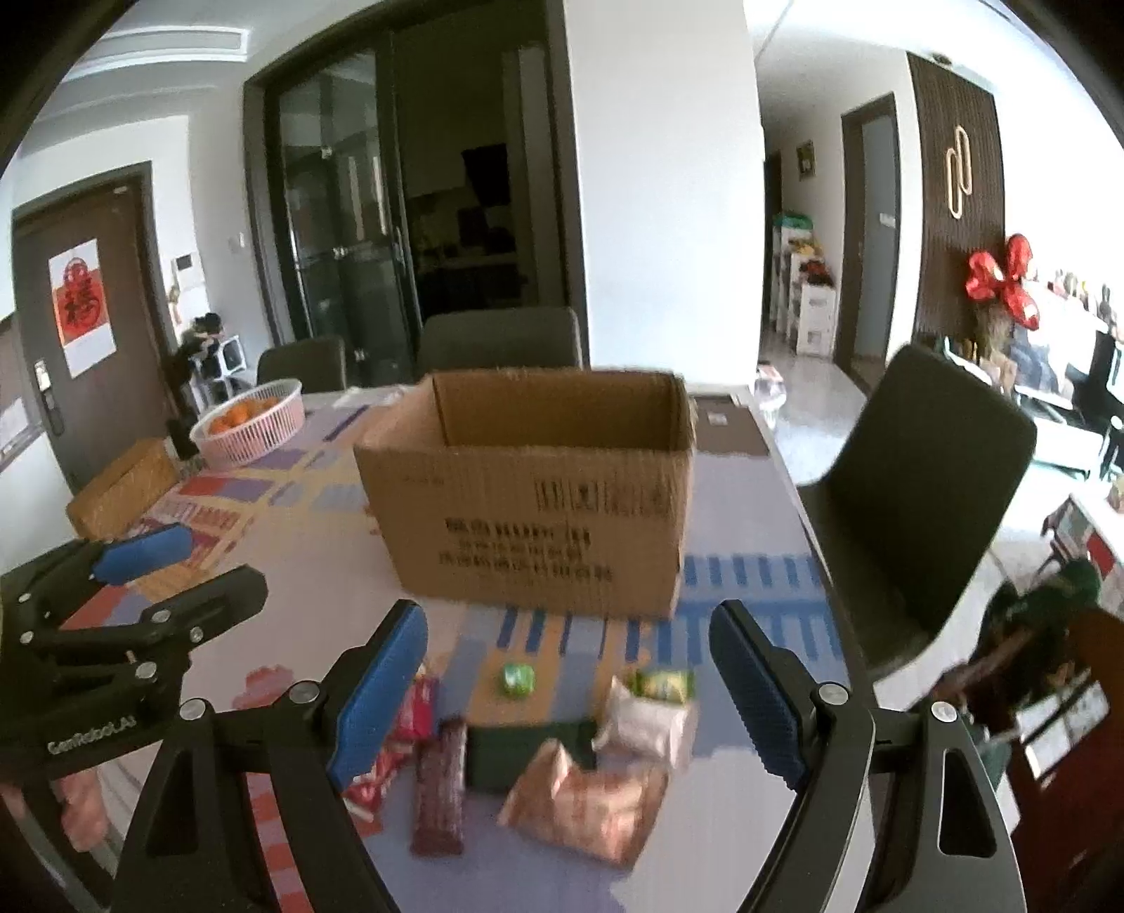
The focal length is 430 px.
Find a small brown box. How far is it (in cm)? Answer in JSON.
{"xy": [532, 489], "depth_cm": 26.5}
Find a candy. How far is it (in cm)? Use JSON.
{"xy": [598, 812], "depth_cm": 17.5}
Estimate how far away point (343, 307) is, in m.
1.70
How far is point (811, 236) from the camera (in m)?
3.02
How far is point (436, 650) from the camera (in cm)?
31.3
